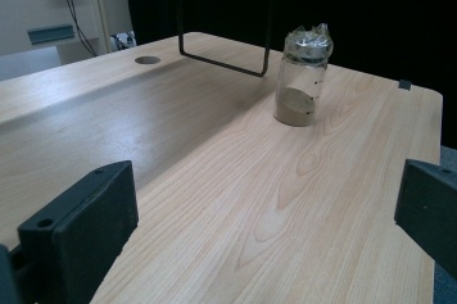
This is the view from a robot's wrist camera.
Give an estimate of the overall length of the tan jar.
Answer: Roughly 16.4 centimetres.
Work out how far the tan jar is from the camera's viewpoint.
Answer: Roughly 45.6 centimetres.
Determine whether the tan jar is narrower than 5 centimetres.
Answer: No.
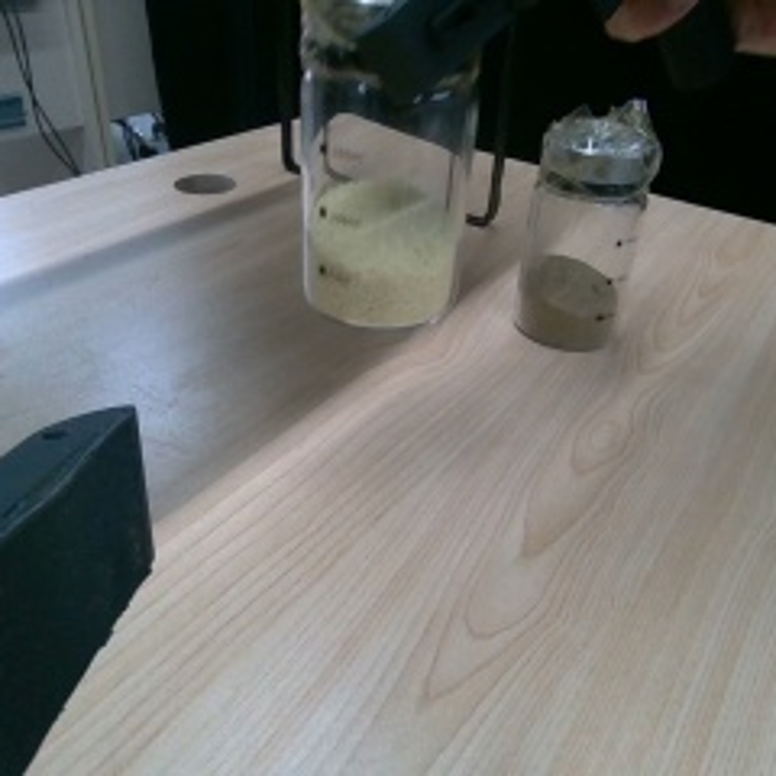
Give an estimate of the overall length of the smaller jar.
Answer: Roughly 16.1 centimetres.
Work out how far the smaller jar is from the camera's viewpoint.
Answer: Roughly 46.6 centimetres.
Determine whether the smaller jar is narrower than 10 centimetres.
Answer: Yes.
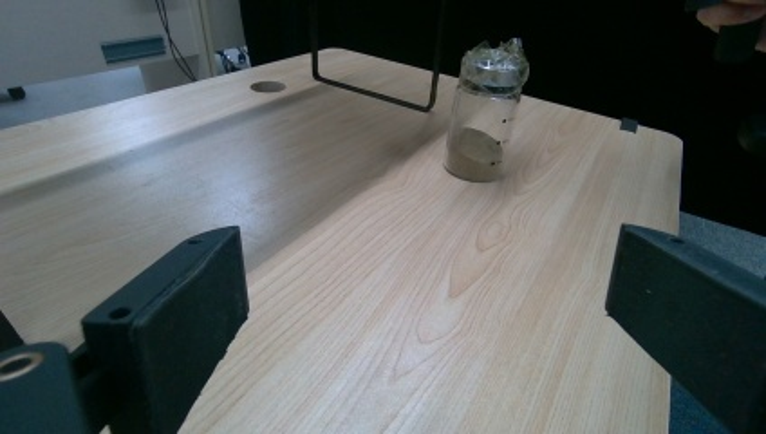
Give an estimate of the overall length of the jar.
Answer: Roughly 16.5 centimetres.
Work out how far the jar is from the camera's viewpoint.
Answer: Roughly 45.8 centimetres.
Determine whether the jar is narrower than 11 centimetres.
Answer: Yes.
